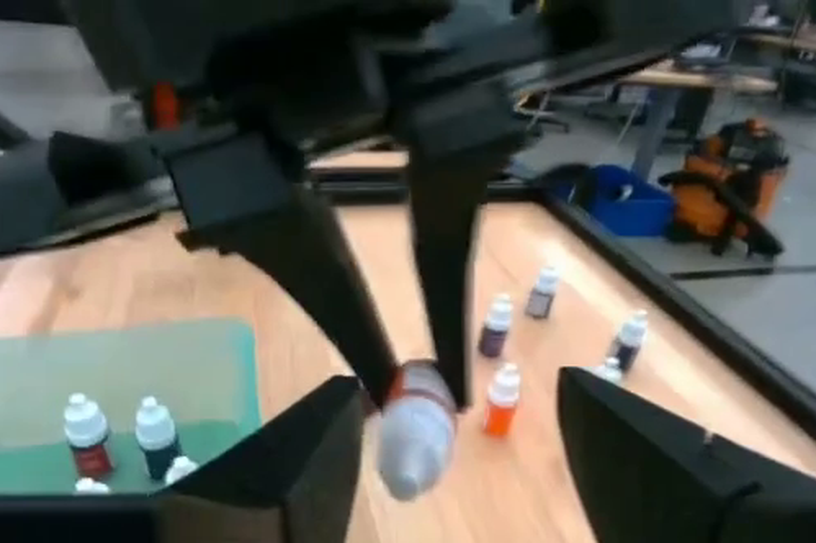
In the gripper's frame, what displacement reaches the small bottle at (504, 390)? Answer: 1.7 in to the right, then 4.1 in down, then 6.9 in forward
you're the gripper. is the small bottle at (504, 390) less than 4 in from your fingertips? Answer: No
